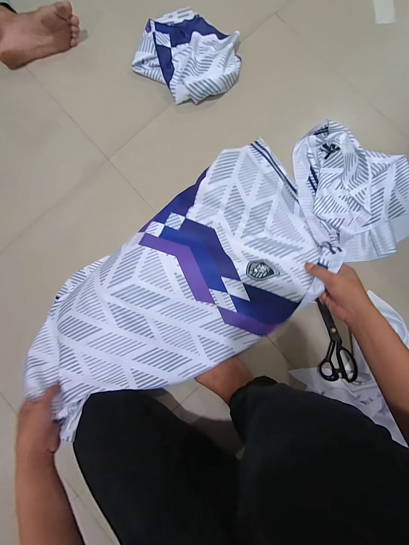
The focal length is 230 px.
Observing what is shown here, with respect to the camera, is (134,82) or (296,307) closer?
(296,307)

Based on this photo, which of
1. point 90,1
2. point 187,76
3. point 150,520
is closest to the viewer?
point 150,520

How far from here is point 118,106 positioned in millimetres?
693

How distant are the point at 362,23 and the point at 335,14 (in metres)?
0.075

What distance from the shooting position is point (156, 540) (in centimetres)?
40.0

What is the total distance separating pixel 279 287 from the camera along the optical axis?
1.609 ft

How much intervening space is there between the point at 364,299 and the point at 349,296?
2.1 centimetres

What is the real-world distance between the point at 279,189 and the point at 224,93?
0.299 meters

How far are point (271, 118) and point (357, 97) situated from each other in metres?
0.220

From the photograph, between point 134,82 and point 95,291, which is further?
point 134,82

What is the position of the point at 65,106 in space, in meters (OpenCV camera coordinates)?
(-0.381, -0.456, 0.638)

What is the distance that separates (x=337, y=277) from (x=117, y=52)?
0.837 meters

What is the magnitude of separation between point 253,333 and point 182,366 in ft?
0.578

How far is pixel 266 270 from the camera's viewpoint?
1.616ft

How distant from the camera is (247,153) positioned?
584 mm

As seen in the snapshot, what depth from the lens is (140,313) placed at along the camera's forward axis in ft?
1.692

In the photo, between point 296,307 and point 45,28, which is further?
point 45,28

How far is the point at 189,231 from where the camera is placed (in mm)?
548

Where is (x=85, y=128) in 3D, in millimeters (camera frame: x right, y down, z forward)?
(-341, -412, 666)

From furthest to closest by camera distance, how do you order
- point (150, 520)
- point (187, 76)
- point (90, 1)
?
point (90, 1)
point (187, 76)
point (150, 520)

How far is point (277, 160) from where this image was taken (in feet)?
1.947

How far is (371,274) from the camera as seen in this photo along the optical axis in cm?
65.4

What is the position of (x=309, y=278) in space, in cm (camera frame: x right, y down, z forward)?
(21.9, 1.2, 48.5)
